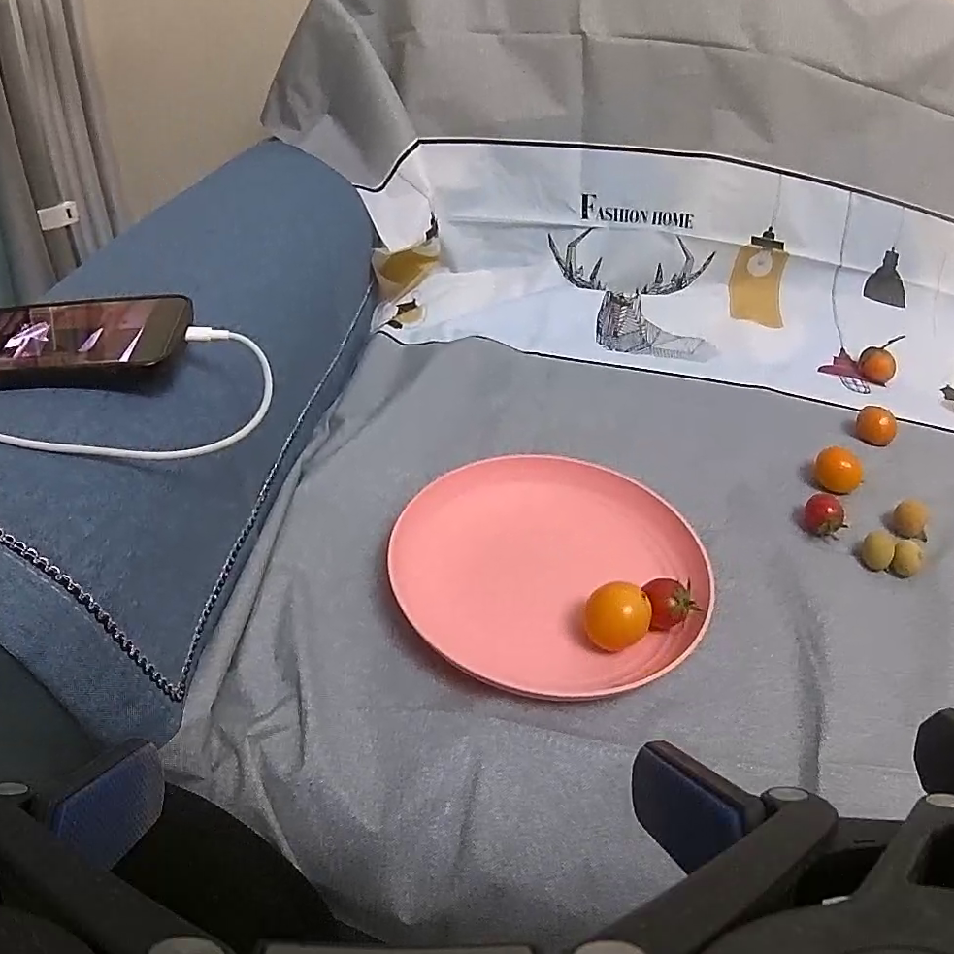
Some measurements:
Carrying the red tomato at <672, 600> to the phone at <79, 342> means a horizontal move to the left in the frame.
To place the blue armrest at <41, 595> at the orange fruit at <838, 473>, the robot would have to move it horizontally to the right in the image.
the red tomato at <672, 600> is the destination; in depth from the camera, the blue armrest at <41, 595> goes farther
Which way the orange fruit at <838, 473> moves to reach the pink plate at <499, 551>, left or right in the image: left.
